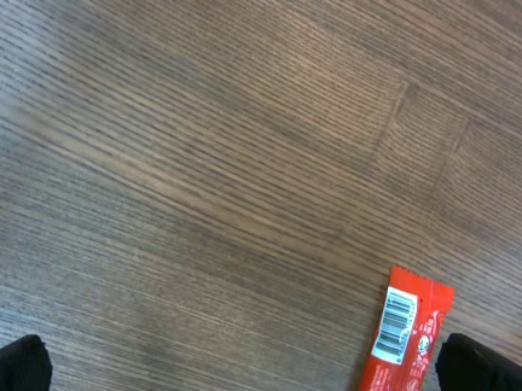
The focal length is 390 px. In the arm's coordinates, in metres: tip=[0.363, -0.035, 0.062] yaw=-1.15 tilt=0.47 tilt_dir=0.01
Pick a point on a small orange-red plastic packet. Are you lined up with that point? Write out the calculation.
Small orange-red plastic packet: at (418, 299)
Going straight down, the gripper lands at: (210, 292)
Error right in the image ≈ 0.097 m
Error up in the image ≈ -0.006 m
Image right, in the arm's axes = (cos(yaw), sin(yaw)) = (cos(-1.15), sin(-1.15)) = (0.408, -0.913)
Image up, in the arm's axes = (-sin(yaw), cos(yaw)) = (0.913, 0.408)
Move = error right · image right + error up · image up = 0.097 · (0.408, -0.913) + (-0.006) · (0.913, 0.408) = (0.034, -0.091) m
New position = tip + move = (0.363, -0.035) + (0.034, -0.091) = (0.397, -0.126) m
Length of the move = √(0.034² + (-0.091)²) = 0.097 m
Lined up (within 0.02 m)? 0.097 ≥ 0.02, so no
